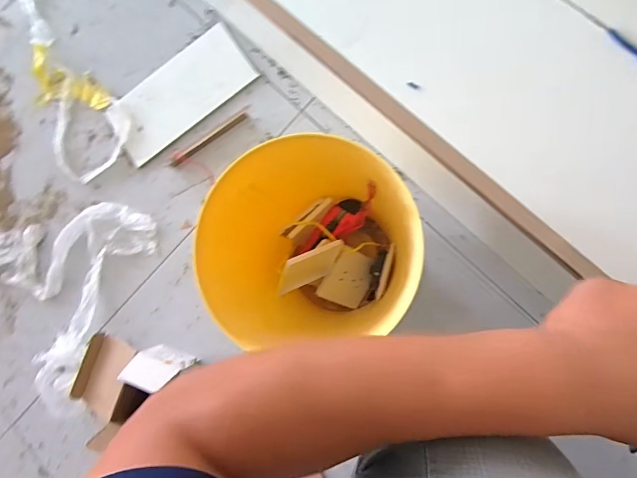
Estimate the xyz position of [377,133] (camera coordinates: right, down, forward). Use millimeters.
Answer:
(97, -174, 649)

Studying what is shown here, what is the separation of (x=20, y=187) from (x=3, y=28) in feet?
1.065

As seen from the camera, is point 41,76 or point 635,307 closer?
point 635,307

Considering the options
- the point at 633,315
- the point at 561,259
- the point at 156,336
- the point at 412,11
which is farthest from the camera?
the point at 156,336

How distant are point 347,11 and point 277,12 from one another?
0.090 metres

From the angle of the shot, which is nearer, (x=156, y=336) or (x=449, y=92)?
(x=449, y=92)

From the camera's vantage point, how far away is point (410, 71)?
47.8cm

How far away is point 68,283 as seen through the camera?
2.481 ft

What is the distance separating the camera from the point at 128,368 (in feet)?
2.039

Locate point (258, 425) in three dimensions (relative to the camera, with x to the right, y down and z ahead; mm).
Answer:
(-33, 103, 218)

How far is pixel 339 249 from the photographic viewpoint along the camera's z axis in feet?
1.840

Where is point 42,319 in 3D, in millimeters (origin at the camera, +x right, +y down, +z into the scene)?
(-535, 155, 761)

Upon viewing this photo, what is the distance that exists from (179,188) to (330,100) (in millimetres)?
316

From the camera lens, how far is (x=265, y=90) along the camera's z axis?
706 mm

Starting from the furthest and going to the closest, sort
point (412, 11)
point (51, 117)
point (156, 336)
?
point (51, 117)
point (156, 336)
point (412, 11)

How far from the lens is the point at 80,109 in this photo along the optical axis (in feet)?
2.546

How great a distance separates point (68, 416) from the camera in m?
0.686

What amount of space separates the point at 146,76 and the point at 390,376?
2.437 feet

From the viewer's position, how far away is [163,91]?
28.75 inches

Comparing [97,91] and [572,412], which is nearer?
[572,412]

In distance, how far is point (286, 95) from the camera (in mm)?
697

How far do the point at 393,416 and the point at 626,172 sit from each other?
0.403 metres

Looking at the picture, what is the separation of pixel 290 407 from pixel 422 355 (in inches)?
3.29
